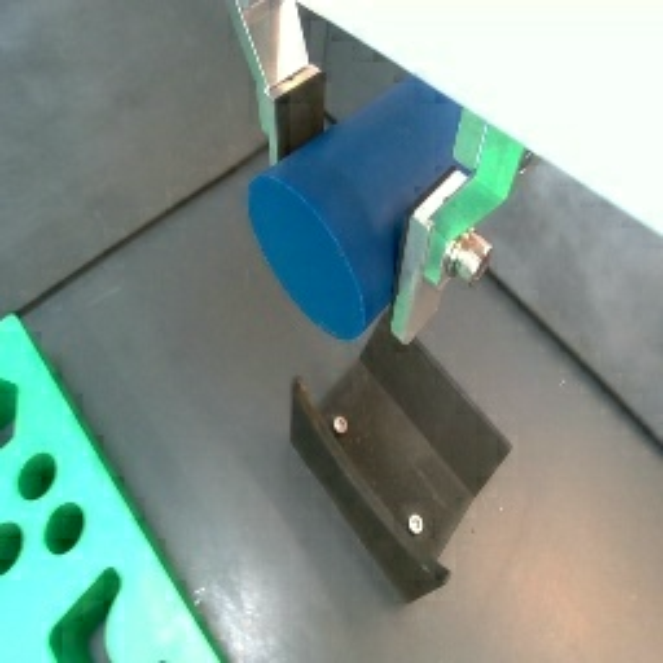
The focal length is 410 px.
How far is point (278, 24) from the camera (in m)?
0.13
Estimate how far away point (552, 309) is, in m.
0.36
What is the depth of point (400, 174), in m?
0.13
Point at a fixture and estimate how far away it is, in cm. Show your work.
Location: (400, 472)
Opposite edges: (338, 507), (475, 405)
Span in pixels = sqrt((475 - 338)^2 + (507 - 405)^2) = 171 px
True span: about 11.4 cm
Depth = focal length * true span / span in pixels = 410 * 11.4 / 171 = 27.3 cm
